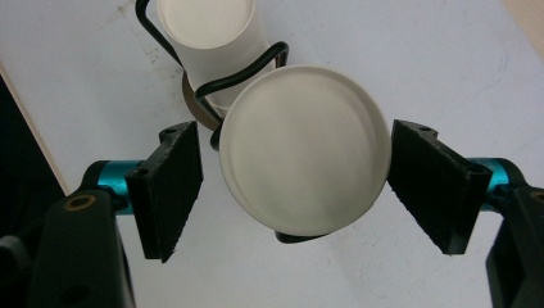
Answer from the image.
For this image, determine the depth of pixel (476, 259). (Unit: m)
0.279 m
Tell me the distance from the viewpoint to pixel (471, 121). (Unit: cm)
29.1 cm
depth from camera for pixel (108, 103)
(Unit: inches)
11.7 in
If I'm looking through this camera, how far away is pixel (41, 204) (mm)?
416 mm
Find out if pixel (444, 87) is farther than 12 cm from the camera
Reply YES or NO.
YES
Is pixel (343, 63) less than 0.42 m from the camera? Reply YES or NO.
YES
